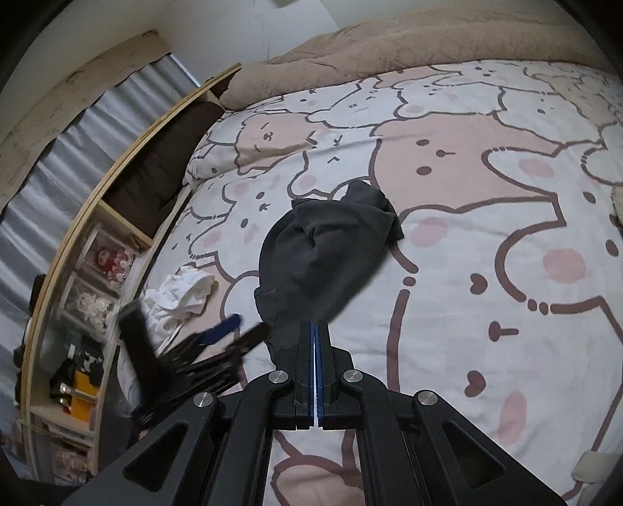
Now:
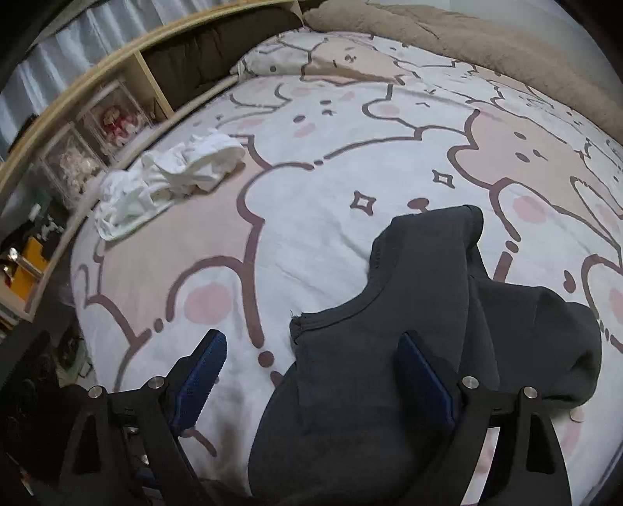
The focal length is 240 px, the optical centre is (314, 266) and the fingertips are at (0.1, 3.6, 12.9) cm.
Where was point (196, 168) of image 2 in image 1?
[185, 301]
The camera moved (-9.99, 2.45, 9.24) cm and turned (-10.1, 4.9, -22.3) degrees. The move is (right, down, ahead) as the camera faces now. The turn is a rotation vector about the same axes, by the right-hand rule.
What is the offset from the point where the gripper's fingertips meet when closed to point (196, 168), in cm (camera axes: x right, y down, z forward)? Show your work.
Same point in image 1: (185, 301)
Lens distortion: too large to triangulate
Depth: about 25.4 cm
Right of the camera: about -14.7 cm
Down from the camera: about -12.2 cm
Offset = (right, down, depth) - fingertips = (-14.7, -12.2, 25.4) - (0.1, 3.6, 12.9) = (-14.8, -15.8, 12.5) cm
Between the fingers? no
